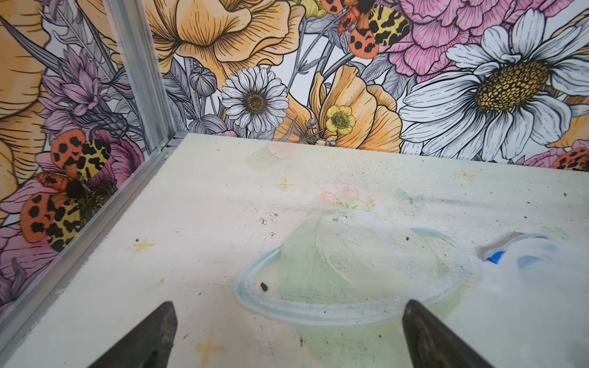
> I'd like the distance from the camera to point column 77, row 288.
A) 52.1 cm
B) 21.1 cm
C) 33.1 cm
B
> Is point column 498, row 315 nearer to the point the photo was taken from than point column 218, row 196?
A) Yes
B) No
A
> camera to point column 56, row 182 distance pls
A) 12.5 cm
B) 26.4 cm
B
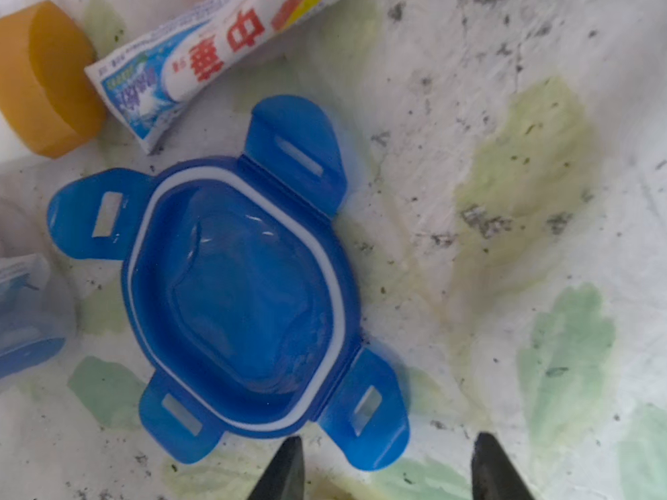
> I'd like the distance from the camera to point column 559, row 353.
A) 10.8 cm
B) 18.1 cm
A
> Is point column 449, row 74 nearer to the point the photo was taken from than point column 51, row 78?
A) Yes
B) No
A
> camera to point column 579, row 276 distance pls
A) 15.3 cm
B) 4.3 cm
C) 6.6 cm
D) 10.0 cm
D
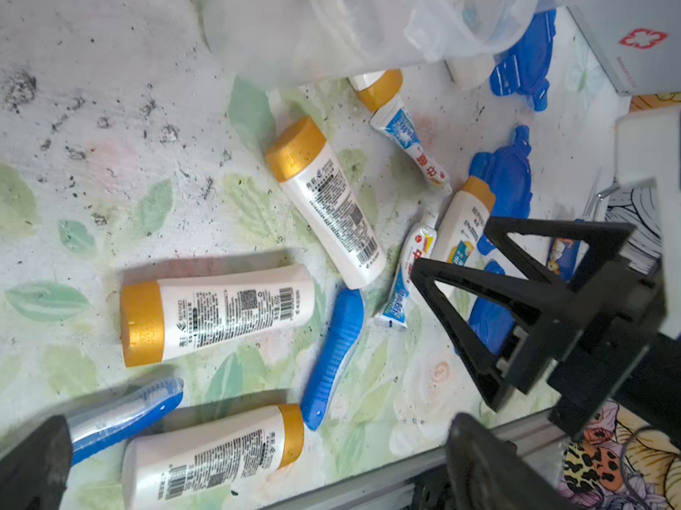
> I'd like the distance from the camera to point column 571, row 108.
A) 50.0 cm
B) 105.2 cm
A
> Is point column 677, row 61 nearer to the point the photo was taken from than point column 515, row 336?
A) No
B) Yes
A
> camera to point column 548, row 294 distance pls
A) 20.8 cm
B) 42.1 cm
A
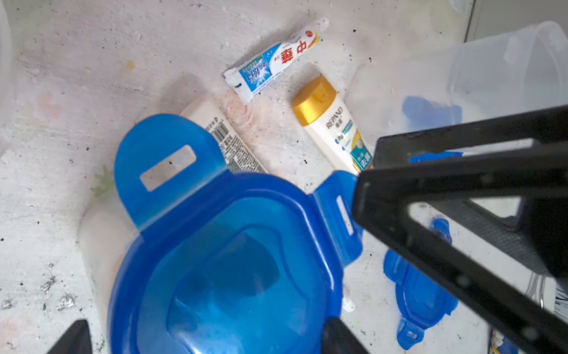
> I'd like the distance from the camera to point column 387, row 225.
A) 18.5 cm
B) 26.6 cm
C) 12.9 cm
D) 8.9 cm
C
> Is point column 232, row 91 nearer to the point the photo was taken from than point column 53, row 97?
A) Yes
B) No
B
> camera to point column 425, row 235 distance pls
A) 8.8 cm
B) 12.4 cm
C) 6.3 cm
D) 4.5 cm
B
